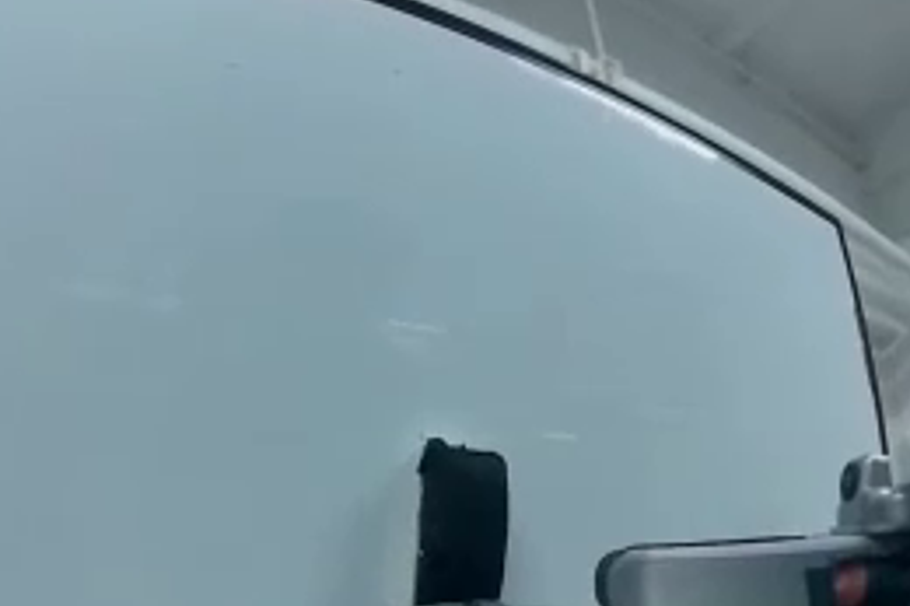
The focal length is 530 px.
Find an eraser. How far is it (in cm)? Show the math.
Pixel: (456, 520)
Edges: (419, 521), (507, 524)
Span in pixels = √((507 - 419)² + (524 - 521)²) = 88 px
True span ≈ 5.6 cm
Distance from the camera = focal length · true span / span in pixels = 530 · 5.6 / 88 = 33.7 cm
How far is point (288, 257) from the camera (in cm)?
34.0
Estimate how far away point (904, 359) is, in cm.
228.9
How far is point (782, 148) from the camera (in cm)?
235.5
